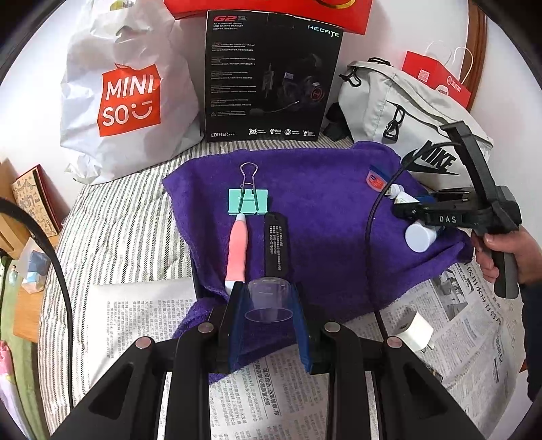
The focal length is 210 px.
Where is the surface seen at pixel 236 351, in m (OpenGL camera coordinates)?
(-0.013, -0.049, -0.077)

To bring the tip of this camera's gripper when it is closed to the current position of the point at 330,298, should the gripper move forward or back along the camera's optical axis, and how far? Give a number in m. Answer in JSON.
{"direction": "forward", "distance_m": 0.039}

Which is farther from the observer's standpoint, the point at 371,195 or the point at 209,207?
the point at 371,195

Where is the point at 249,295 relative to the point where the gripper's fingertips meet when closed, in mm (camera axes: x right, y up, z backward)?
(-10, 0, 16)

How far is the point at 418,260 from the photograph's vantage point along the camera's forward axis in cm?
20.4

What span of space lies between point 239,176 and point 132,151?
0.16 m

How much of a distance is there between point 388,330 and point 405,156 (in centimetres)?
30.3

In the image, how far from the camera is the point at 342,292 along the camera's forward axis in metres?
0.17

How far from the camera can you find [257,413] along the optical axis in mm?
109

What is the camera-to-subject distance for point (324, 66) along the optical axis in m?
0.24

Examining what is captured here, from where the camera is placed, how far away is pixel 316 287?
176mm

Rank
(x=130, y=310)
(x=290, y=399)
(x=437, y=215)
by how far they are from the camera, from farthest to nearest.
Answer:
1. (x=437, y=215)
2. (x=130, y=310)
3. (x=290, y=399)

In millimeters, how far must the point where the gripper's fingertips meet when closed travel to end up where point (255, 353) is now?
55

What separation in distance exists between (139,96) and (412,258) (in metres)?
0.37

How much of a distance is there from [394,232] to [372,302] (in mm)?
108

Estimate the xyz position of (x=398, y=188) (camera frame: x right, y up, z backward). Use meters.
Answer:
(0.193, 0.069, -0.256)

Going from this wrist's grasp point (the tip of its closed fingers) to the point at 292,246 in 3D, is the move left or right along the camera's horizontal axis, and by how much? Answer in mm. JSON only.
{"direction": "right", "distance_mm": 24}

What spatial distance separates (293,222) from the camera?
0.22 meters

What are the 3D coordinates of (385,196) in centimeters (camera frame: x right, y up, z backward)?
(17.6, 5.7, -27.0)

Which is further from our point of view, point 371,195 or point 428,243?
point 371,195

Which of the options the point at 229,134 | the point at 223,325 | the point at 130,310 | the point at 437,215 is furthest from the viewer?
the point at 229,134

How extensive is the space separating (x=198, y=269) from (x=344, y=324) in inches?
5.04

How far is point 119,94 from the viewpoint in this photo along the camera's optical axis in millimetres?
153

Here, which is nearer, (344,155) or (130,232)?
(130,232)

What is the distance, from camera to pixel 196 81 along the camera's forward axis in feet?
0.79

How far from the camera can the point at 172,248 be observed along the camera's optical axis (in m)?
0.19

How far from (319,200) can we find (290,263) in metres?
0.10
